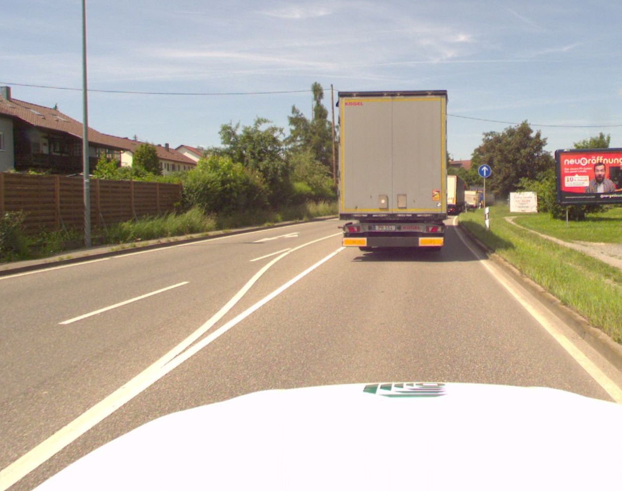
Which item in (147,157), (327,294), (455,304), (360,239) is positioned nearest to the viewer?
(455,304)

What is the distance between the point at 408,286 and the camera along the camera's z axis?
27.5 feet

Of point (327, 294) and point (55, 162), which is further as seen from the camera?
point (55, 162)

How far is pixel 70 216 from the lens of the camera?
630 inches

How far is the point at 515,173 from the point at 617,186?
74.9 feet

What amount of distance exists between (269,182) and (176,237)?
12486 millimetres

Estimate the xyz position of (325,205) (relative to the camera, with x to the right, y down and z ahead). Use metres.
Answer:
(1.34, -3.11, 39.26)

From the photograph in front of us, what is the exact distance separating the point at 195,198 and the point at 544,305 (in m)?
18.3

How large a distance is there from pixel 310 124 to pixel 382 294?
48.9 m

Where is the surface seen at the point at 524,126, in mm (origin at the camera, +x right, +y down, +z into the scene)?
(20622, -11217, 44941)

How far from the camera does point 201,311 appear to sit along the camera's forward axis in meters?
7.28

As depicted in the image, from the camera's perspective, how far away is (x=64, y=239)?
1538 centimetres

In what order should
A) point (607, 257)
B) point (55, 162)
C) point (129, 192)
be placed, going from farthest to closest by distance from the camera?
1. point (55, 162)
2. point (129, 192)
3. point (607, 257)

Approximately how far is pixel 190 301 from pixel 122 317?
1.08 m

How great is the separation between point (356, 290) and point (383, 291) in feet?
1.55

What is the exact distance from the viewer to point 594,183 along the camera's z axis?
2341 centimetres

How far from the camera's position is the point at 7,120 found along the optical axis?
129ft

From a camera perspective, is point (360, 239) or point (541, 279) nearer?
point (541, 279)

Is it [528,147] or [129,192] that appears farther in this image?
[528,147]

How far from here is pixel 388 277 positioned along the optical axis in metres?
9.40

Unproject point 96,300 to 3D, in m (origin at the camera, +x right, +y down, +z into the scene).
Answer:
(-3.12, 0.78, 8.39)

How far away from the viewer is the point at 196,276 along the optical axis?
1053cm

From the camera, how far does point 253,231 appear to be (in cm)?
2332
